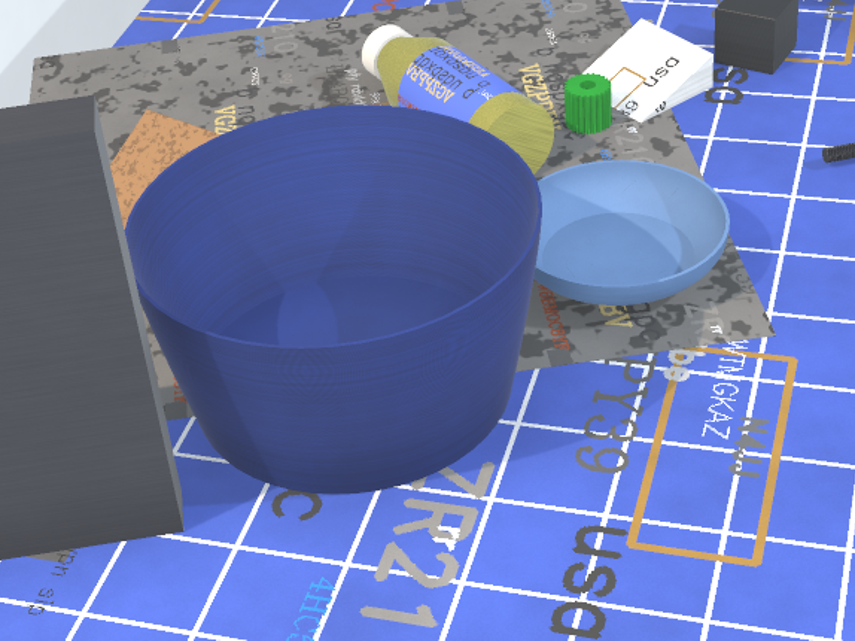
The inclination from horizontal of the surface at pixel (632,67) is 21°.
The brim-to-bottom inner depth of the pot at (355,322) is 9 cm.
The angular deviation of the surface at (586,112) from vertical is 1°.
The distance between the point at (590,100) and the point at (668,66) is 6 cm.
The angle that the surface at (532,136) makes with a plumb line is 0°.
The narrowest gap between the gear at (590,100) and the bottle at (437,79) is 3 cm.
